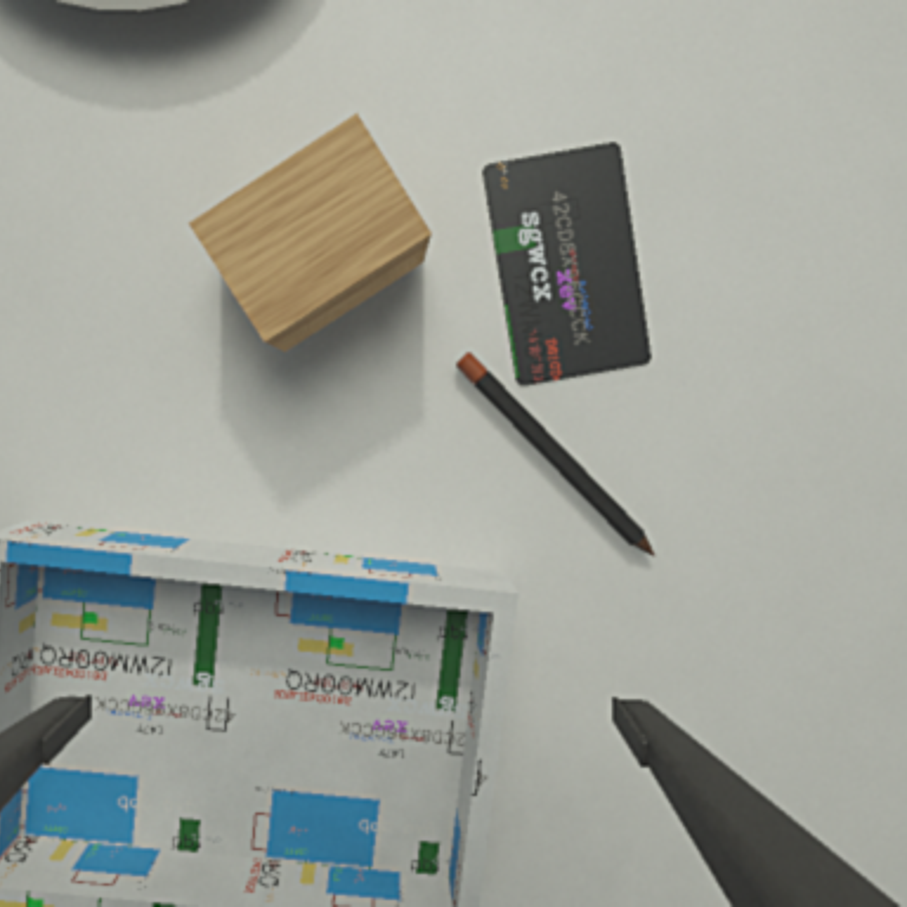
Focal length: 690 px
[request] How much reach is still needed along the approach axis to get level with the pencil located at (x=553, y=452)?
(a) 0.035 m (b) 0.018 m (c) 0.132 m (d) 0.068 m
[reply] c
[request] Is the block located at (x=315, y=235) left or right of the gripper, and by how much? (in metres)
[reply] Left: 0.018 m
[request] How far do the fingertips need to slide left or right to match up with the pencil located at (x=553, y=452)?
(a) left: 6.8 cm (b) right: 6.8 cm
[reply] b
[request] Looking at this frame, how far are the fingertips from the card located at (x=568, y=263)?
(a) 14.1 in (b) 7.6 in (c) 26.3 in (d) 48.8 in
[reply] b
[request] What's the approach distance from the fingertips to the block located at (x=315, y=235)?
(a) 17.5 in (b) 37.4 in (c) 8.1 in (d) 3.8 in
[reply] d
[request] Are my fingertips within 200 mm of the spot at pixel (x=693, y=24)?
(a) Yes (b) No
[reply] b
